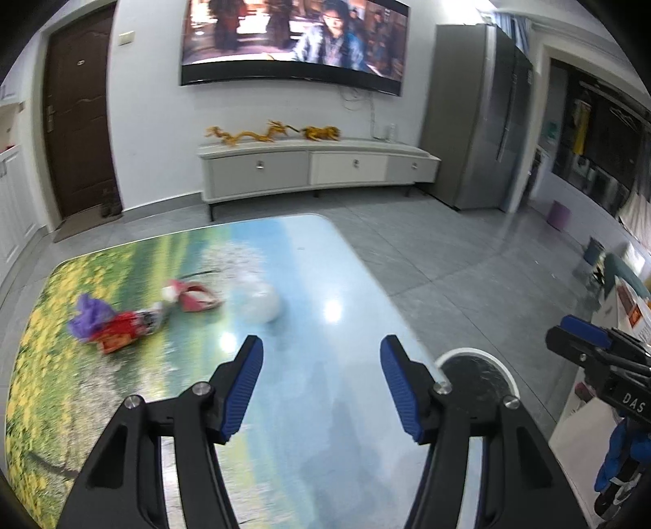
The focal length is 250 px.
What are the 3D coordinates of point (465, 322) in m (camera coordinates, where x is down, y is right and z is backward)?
(0.199, 0.591, -0.896)

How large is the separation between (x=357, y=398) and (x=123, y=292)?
12.89 inches

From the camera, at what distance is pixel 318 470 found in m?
0.152

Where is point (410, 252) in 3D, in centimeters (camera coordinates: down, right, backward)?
(-11.2, 46.3, -125.5)

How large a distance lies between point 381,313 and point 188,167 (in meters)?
1.563

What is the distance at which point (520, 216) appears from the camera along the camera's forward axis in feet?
7.221

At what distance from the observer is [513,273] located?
1232 millimetres

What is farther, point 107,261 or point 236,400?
point 107,261

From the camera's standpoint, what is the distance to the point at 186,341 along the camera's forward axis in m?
0.231

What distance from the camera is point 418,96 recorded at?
5.370 feet

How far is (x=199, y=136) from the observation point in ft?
4.040

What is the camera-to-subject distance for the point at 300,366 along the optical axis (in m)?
0.228

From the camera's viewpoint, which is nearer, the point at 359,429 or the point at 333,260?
the point at 359,429

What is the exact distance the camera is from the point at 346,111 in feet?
4.989

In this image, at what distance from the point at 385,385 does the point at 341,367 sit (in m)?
0.046

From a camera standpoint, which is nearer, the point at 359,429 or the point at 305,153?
the point at 359,429

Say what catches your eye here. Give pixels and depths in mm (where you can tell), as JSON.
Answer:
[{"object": "red wrapper", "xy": [122, 331], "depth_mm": 195}, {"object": "desk", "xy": [309, 407], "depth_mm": 196}, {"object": "white-rimmed bin", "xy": [476, 369], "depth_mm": 481}, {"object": "crumpled white wad", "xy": [260, 306], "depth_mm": 252}, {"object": "purple scrap", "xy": [88, 315]}]

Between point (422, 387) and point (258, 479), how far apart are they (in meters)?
0.159
